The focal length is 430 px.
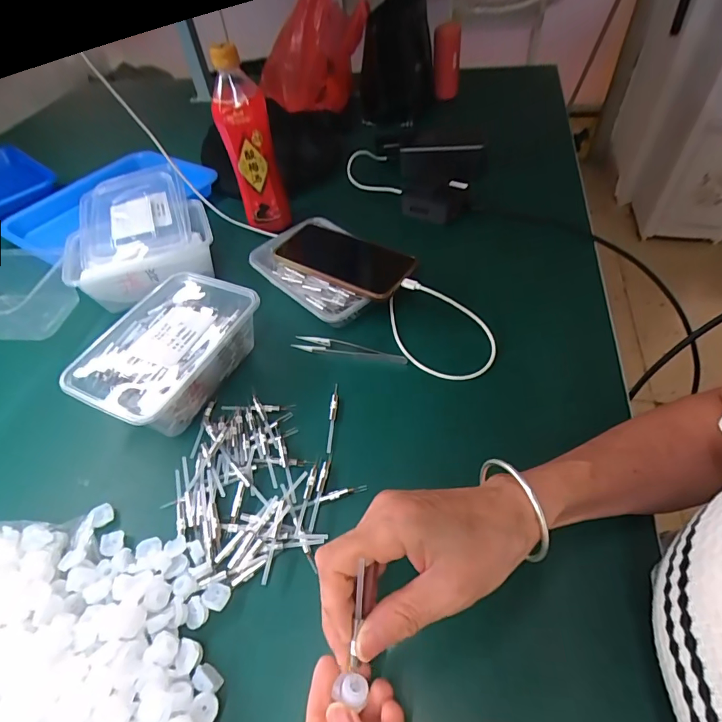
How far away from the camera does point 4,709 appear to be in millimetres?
257

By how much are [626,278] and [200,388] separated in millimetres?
1721

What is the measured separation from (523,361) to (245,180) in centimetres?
41.6

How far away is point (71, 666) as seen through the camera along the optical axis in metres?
0.271

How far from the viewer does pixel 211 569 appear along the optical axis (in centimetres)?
32.3

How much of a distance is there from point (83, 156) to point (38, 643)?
123.0 cm

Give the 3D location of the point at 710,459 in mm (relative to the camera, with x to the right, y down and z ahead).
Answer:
(245, 69, 301)

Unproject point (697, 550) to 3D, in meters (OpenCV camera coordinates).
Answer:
(0.171, 0.096, 0.218)

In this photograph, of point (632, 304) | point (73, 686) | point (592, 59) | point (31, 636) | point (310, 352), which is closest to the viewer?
point (73, 686)

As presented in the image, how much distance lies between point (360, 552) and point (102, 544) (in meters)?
0.246

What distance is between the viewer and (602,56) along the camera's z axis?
82.99 inches

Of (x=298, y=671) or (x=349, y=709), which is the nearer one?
(x=349, y=709)

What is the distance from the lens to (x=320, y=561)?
0.717 ft

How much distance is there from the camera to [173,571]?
0.322 meters

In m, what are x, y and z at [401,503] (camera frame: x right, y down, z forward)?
(0.021, 0.076, 0.228)

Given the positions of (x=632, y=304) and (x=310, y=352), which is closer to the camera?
(x=310, y=352)

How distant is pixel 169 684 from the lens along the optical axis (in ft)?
0.880

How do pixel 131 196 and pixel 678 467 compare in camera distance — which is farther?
pixel 131 196

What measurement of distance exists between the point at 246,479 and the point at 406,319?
0.226 m

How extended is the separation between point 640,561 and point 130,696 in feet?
1.165

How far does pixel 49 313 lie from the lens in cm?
54.4

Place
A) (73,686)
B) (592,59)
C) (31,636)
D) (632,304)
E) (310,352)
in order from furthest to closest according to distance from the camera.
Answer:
(592,59) > (632,304) > (310,352) > (31,636) > (73,686)

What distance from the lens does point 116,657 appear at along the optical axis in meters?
0.271
